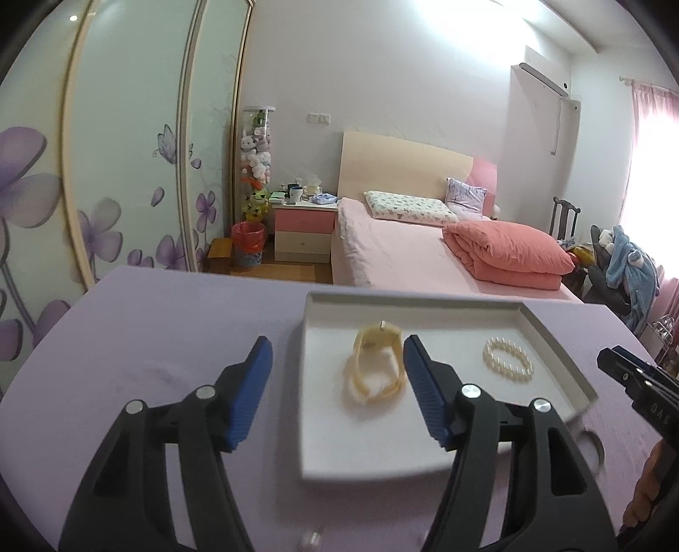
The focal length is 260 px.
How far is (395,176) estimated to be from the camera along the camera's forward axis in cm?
200.2

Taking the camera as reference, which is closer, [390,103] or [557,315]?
[557,315]

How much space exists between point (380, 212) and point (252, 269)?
3.265 feet

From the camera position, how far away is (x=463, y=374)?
0.25m

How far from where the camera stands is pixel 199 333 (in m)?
0.26

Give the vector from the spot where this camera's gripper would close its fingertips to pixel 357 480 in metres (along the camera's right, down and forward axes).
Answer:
(0.012, 0.092, -0.005)

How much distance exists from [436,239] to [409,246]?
294 mm

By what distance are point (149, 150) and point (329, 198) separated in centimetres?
134.8

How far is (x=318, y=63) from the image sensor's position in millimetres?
1558

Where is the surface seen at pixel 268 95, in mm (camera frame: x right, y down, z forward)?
(-561, -1459, 1665)

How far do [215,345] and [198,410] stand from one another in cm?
20.7

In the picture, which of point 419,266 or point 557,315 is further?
point 419,266

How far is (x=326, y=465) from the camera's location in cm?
15.6

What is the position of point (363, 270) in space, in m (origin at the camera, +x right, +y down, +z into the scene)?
(0.104, -0.028, 1.101)

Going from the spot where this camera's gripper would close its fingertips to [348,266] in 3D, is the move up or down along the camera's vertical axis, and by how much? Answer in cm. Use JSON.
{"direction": "up", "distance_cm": 8.5}

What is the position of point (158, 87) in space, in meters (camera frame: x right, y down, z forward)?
(-0.793, -0.834, 0.700)

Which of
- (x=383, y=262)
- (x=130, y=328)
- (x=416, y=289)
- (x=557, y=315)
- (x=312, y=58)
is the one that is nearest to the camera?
(x=130, y=328)

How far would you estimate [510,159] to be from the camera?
6.510 ft

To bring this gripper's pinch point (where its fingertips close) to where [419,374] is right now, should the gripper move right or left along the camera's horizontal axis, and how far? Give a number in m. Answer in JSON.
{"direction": "right", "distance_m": 0.032}

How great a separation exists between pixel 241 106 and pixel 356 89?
0.94 meters

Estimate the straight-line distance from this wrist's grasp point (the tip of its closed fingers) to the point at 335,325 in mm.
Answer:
170

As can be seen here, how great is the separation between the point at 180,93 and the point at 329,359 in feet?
4.71

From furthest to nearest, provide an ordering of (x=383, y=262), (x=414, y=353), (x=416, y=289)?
(x=383, y=262), (x=416, y=289), (x=414, y=353)

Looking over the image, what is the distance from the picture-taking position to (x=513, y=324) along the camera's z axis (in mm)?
326

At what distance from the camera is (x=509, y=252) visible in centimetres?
104.2

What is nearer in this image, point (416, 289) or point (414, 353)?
point (414, 353)

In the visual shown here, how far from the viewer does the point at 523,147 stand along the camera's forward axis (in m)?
1.92
